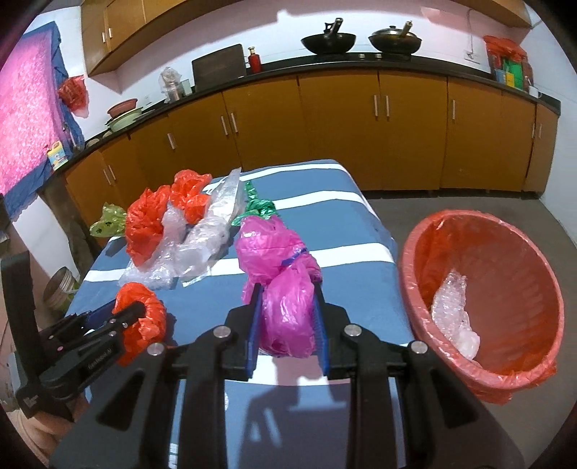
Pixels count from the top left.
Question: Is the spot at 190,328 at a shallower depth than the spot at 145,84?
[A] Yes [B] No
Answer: A

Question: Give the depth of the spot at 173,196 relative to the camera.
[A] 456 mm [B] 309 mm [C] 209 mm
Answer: B

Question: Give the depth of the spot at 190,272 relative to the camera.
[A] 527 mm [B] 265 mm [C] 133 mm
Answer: B

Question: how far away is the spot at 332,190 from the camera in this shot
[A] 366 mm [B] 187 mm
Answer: A

